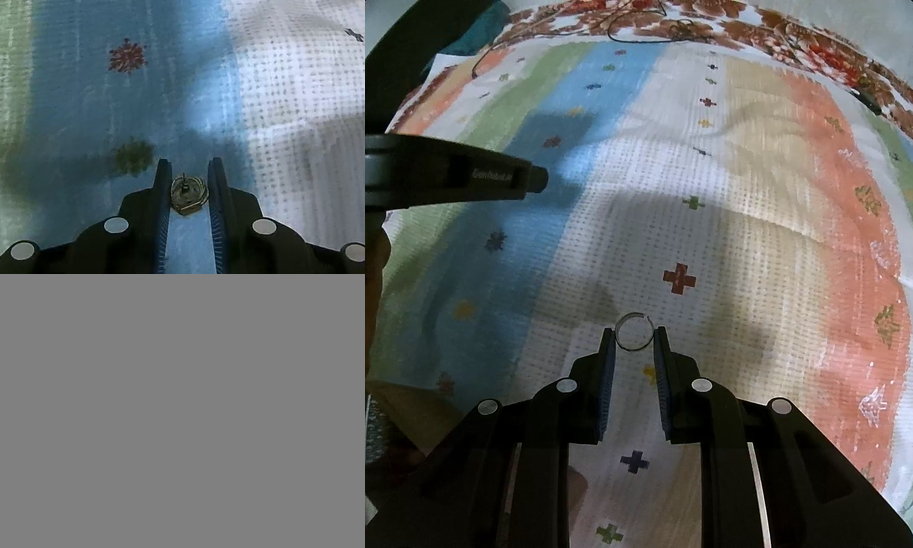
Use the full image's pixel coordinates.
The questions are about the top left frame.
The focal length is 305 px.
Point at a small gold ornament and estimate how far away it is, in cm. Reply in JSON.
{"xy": [187, 196], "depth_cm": 11.9}
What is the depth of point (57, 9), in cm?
17.4
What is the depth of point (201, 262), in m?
0.131
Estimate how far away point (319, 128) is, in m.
0.155
